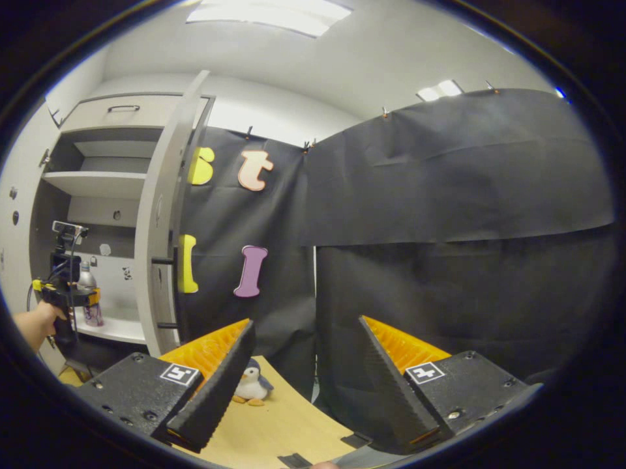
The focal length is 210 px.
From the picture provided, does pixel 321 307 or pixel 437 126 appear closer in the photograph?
pixel 437 126

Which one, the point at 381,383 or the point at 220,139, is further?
the point at 220,139

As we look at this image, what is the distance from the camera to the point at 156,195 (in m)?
0.184

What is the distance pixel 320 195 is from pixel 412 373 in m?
1.072

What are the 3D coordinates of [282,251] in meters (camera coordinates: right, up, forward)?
(-0.163, -0.101, 1.114)

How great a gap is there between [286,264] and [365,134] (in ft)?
2.825

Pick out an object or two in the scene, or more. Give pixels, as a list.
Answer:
- pale wooden tabletop [274, 430]
- bottle [93, 314]

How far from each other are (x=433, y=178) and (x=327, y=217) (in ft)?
1.797

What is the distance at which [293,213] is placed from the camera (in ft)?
3.878

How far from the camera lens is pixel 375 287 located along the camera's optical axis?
75.0 centimetres

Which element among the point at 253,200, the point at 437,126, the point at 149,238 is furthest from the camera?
the point at 253,200

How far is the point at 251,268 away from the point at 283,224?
32.9 cm

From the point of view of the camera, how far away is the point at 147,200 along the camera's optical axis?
0.167 m

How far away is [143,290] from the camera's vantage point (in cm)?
15.4

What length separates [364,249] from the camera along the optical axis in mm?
822

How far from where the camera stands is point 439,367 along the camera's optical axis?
63mm

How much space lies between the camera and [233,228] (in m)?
0.973

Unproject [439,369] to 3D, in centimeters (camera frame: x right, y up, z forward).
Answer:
(5.8, -6.7, 6.2)
